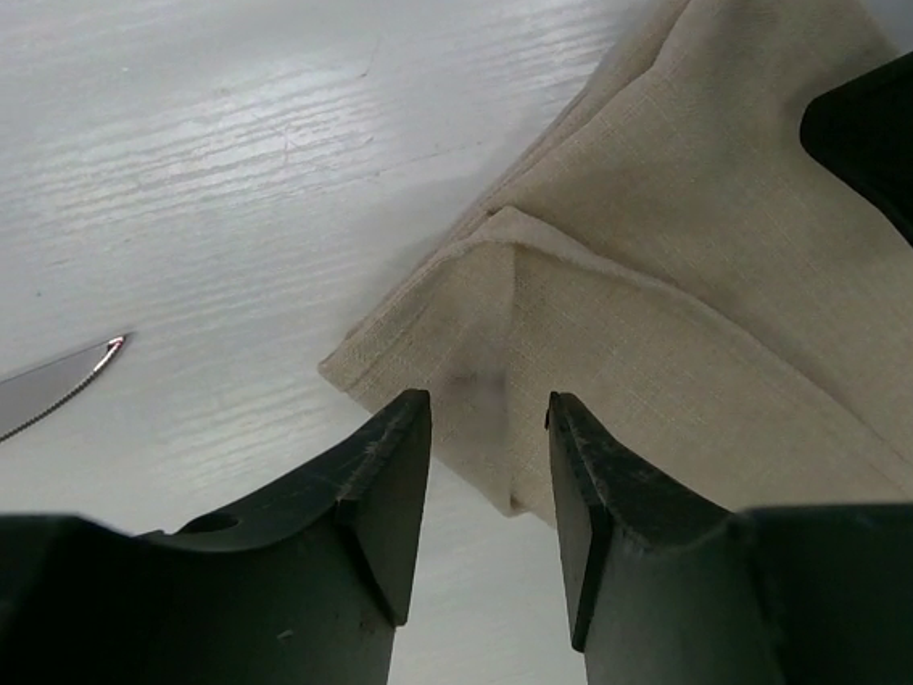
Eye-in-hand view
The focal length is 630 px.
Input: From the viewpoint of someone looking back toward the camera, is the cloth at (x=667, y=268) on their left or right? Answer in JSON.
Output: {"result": "left"}
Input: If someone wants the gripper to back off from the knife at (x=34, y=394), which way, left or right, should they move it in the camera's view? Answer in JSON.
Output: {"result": "right"}
